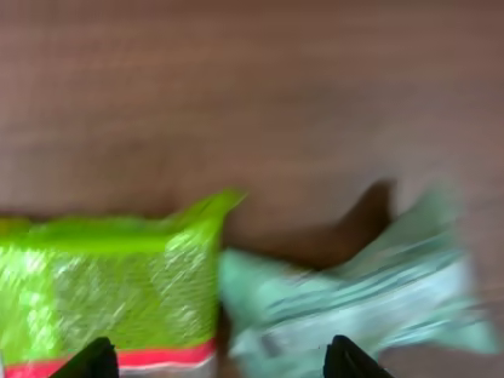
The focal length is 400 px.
### how far do I still have to push forward to be even with the green plastic packet at (x=17, y=291)
3.8 centimeters

### Is the gripper more to the left than the green plastic packet at (x=17, y=291) is? True or false?
False

